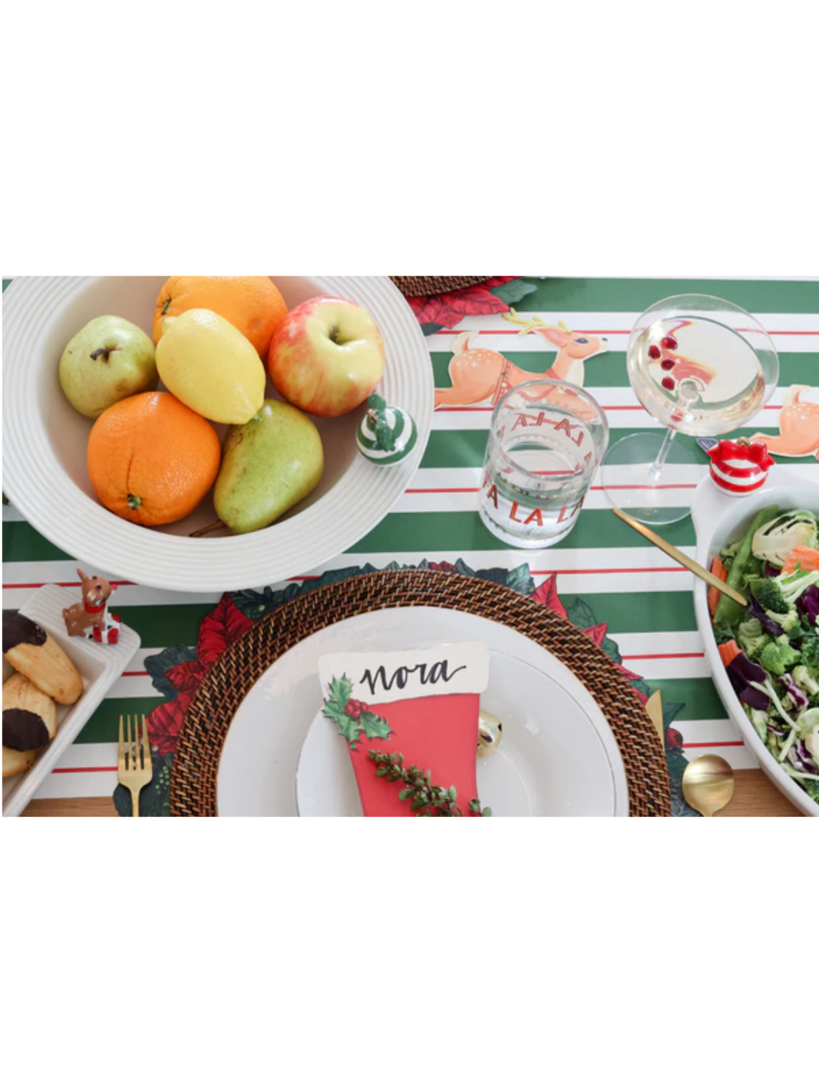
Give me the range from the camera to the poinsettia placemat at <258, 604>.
Approximately 797 mm
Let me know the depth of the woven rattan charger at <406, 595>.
Approximately 797 mm
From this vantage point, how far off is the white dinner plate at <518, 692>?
Approximately 768 mm
